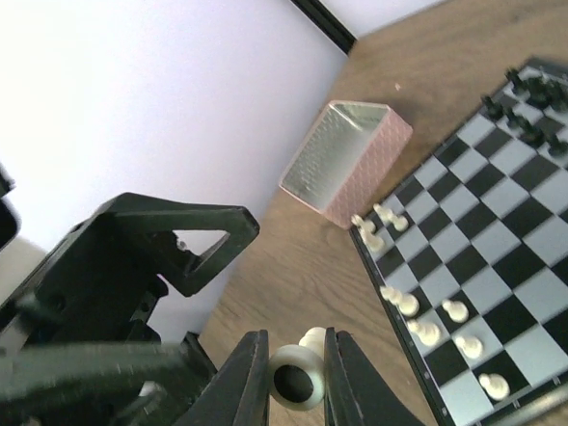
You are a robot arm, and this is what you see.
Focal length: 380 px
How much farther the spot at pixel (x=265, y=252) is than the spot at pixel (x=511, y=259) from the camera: 14.4 inches.
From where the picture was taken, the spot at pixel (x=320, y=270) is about 20.8 inches away.
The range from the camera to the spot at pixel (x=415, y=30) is 25.2 inches.
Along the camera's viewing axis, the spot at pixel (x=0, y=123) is 23.4 inches out.
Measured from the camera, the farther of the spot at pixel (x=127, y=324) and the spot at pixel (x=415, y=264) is the spot at pixel (x=415, y=264).
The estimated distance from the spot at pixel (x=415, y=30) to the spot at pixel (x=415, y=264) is 17.9 inches.
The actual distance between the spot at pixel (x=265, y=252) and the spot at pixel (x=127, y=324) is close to 19.2 inches.
